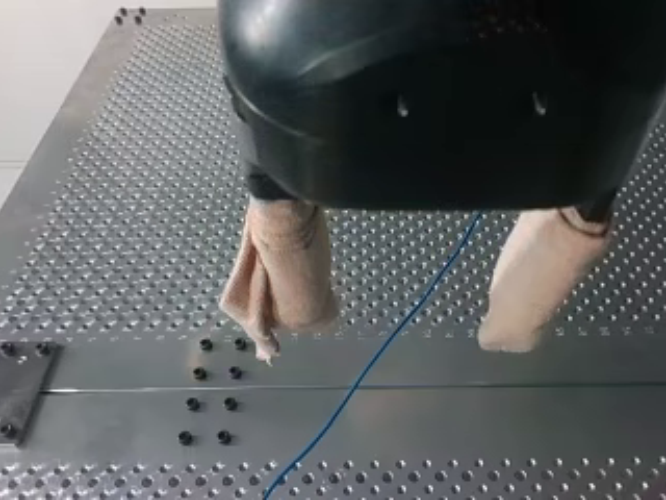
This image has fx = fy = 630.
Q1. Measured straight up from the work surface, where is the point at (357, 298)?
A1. 0.0 in

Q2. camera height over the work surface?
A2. 18.2 in

